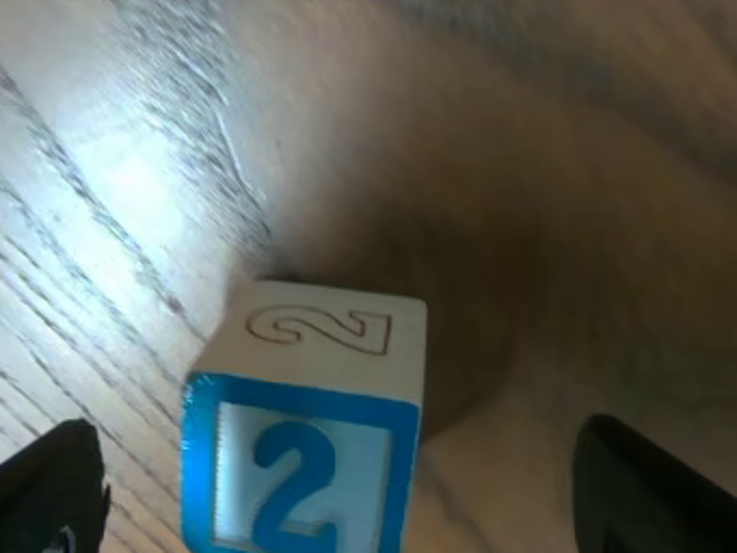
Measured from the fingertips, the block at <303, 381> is 1.8 cm away.
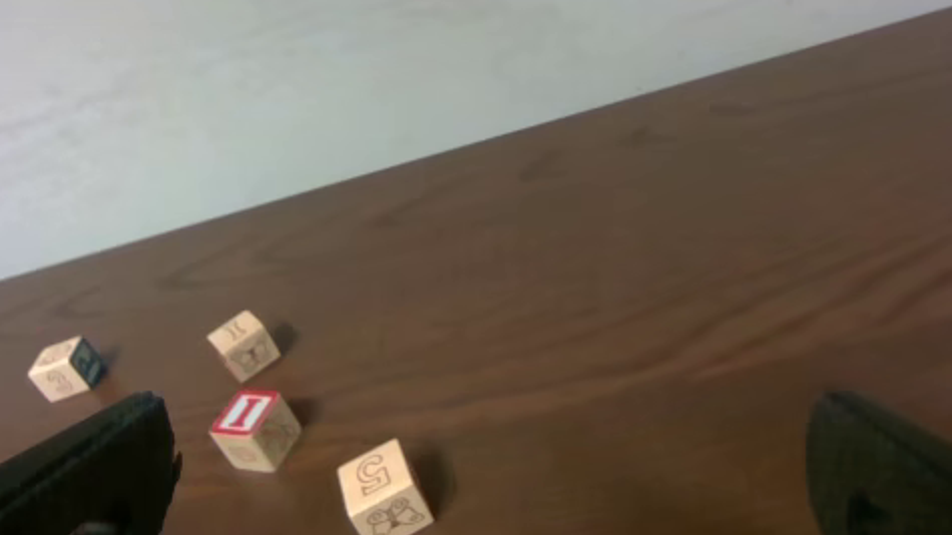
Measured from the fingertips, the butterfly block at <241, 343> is 35.1 cm away.
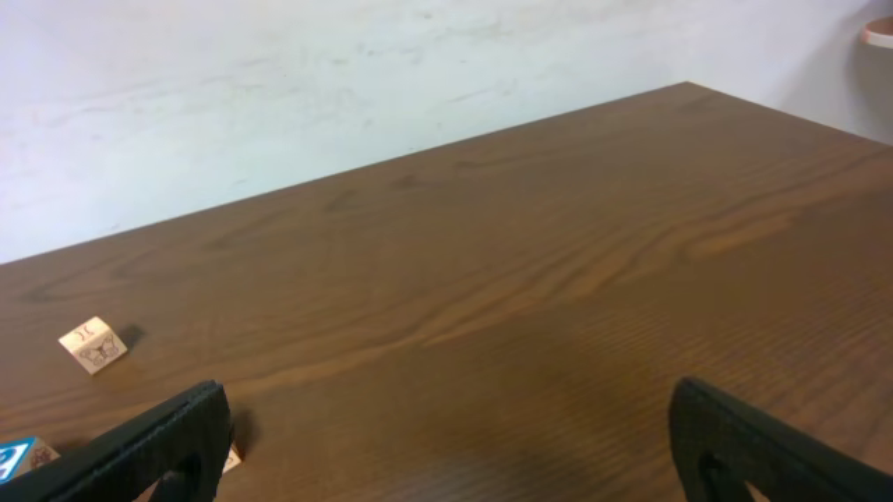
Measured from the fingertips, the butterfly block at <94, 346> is 38.6 cm away.
